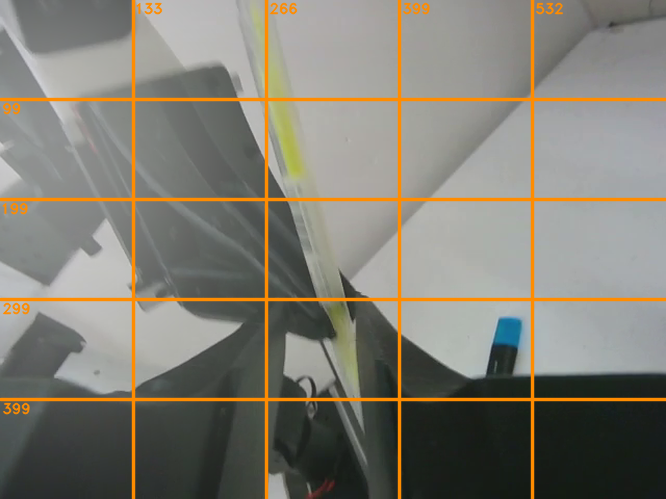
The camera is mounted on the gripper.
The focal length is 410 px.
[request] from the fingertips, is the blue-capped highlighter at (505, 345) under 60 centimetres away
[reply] yes
